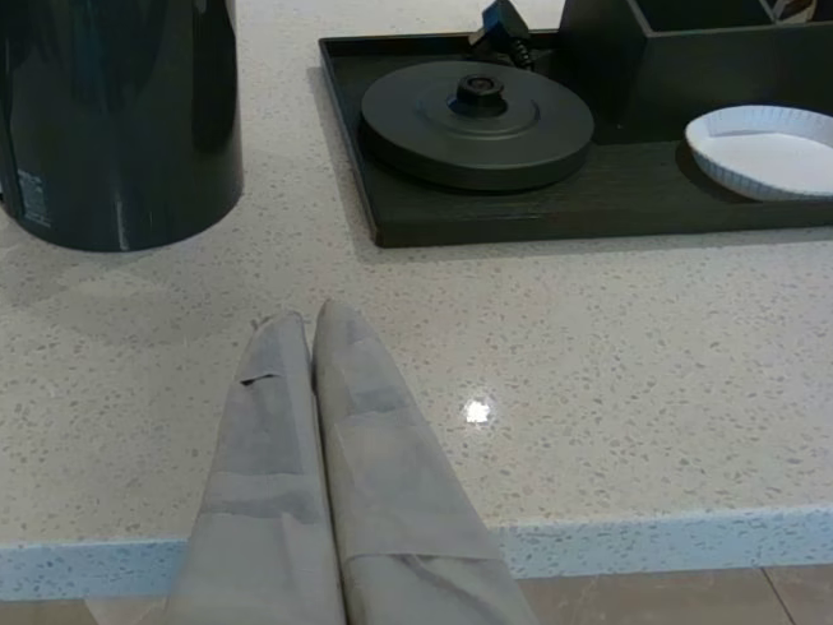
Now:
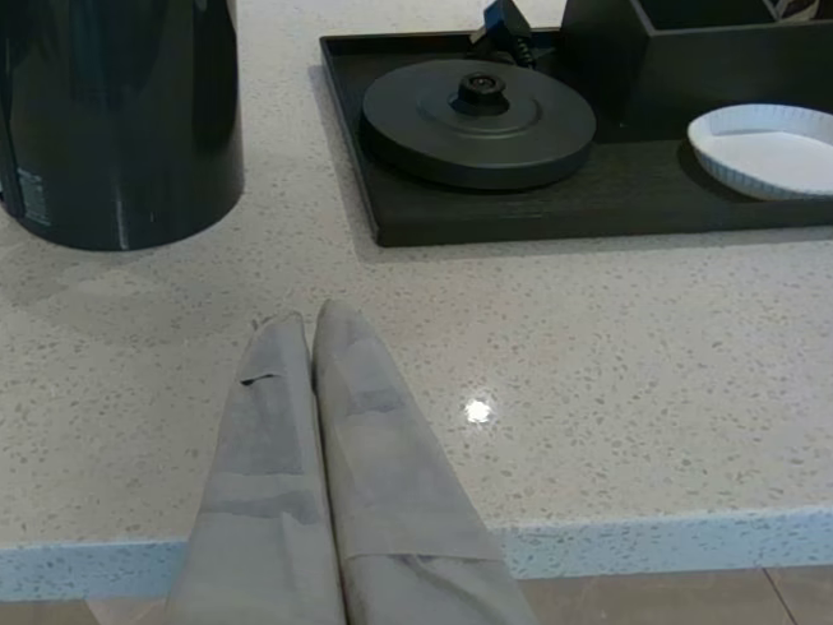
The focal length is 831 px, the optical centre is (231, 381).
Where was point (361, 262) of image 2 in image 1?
[360, 262]
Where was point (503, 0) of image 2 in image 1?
[501, 2]
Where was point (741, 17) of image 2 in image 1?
[739, 18]
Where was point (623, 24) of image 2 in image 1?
[620, 26]
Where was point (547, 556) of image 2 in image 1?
[546, 556]
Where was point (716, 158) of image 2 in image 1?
[713, 159]
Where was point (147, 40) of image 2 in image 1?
[146, 41]
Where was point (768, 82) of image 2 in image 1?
[765, 83]
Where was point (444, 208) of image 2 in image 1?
[443, 209]
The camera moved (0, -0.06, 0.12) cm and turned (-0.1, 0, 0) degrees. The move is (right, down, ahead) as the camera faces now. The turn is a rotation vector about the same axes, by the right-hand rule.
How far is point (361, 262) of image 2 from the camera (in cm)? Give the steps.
Match in image 1: (360, 262)
Lens distortion: small
With the camera's turn undone = (360, 262) rotated by (0.1, 0, 0) degrees = (360, 261)
Parallax in x = 360 − 361 = -1 px, too small to triangulate
Depth by eye ≈ 43.4 cm
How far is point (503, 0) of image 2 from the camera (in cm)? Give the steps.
Match in image 1: (501, 2)
Lens distortion: small
With the camera's turn undone = (501, 2) rotated by (0.1, 0, 0) degrees = (501, 0)
Parallax in x = 501 − 503 = -2 px, too small to triangulate
Depth by eye ≈ 56.1 cm
